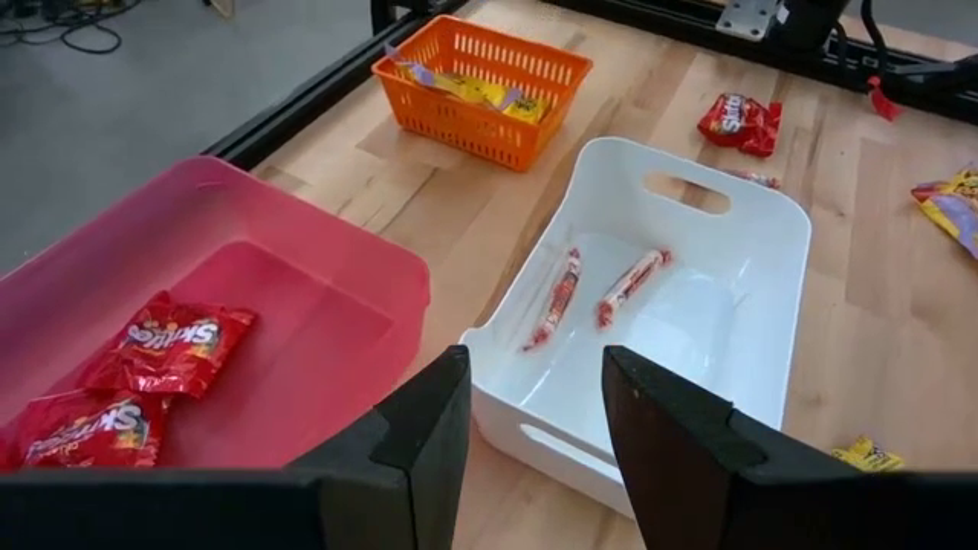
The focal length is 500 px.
If a left-to-right scan line sweeps across the photo, does it pass the gripper before or after the shiny red packet at <738, 124>?

before

Were the photo reflected across its vertical midline, where would the pink bin at <208, 236> end up, right or left?

right

For the quickest grab of the shiny red packet at <738, 124>, should the gripper parked at the left or right edge of the picture be used?

right

